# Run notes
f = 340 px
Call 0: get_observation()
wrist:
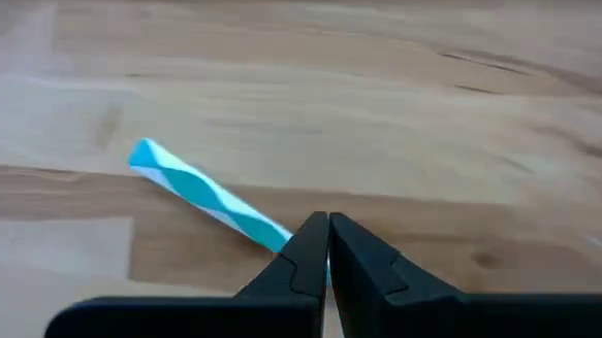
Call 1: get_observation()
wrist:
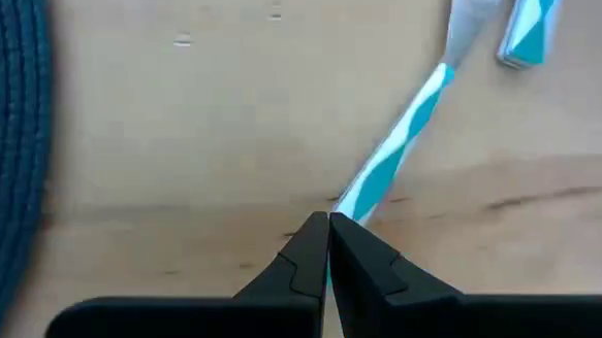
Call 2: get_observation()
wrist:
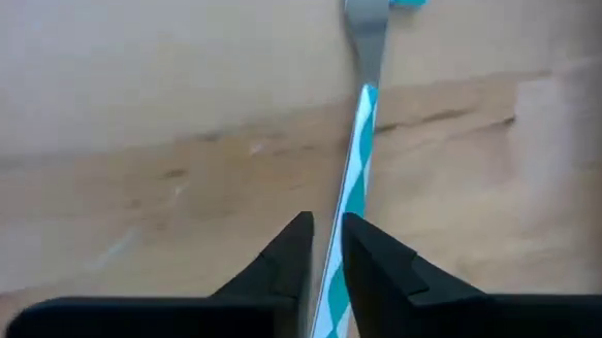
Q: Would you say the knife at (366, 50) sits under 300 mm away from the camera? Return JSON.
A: {"result": true}
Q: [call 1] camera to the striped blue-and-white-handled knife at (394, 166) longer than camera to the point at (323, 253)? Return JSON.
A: {"result": true}
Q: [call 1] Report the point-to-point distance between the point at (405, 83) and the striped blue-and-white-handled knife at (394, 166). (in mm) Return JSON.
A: {"result_mm": 33}
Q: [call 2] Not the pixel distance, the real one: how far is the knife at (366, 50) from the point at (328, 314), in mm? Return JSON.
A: {"result_mm": 118}
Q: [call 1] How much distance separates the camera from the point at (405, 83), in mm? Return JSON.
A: {"result_mm": 132}
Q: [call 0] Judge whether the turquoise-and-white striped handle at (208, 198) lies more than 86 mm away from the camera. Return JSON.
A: {"result": true}
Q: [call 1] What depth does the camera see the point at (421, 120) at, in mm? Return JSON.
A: {"result_mm": 130}
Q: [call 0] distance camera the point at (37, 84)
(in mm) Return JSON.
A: {"result_mm": 165}
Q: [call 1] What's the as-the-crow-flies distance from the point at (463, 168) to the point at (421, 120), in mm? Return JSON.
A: {"result_mm": 27}
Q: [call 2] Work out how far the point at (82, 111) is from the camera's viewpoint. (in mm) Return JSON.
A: {"result_mm": 133}
